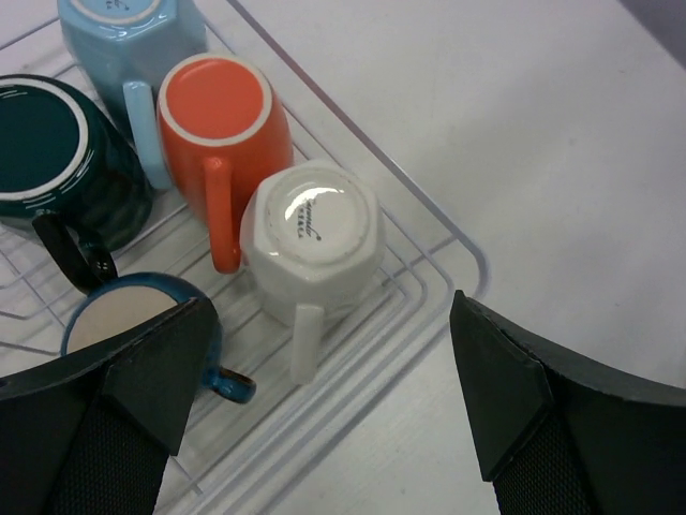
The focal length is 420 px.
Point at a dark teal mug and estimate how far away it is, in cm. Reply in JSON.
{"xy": [72, 179], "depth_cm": 21.6}
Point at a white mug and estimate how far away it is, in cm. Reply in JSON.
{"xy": [313, 235], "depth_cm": 19.2}
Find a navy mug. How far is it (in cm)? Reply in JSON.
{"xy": [136, 297], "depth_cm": 22.2}
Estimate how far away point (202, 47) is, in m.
0.250
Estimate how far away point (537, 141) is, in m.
0.382
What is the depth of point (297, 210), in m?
0.194
